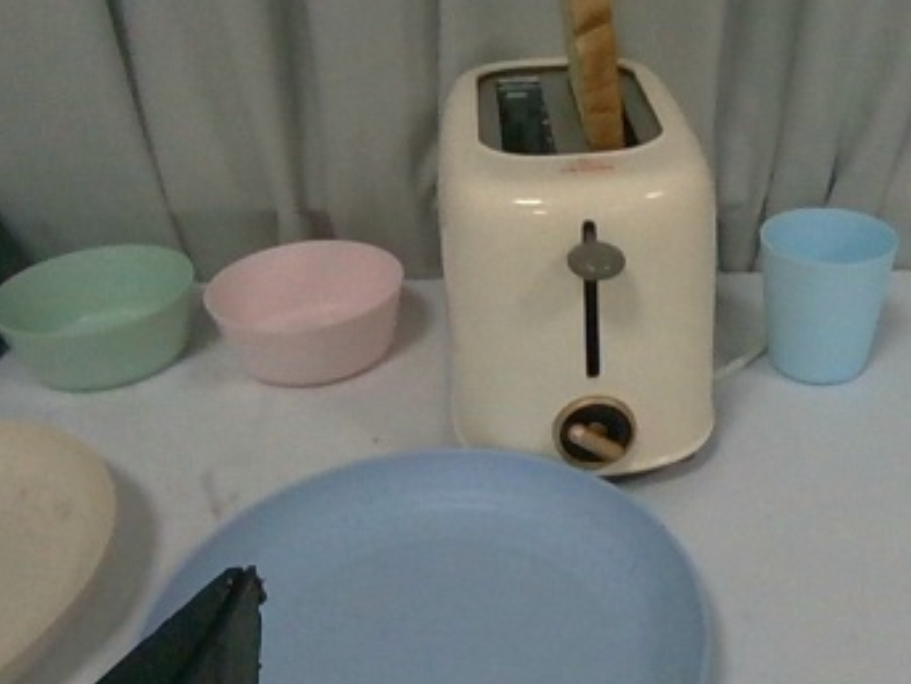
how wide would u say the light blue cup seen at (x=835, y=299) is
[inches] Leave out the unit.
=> 2.6
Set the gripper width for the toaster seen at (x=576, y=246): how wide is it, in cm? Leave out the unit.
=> 12.5
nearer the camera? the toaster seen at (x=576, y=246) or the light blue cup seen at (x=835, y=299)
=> toaster
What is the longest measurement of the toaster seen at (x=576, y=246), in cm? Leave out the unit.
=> 18.0
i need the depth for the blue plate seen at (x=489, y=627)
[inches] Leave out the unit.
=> 17.4
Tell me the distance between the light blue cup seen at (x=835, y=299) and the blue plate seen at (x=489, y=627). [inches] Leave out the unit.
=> 10.4
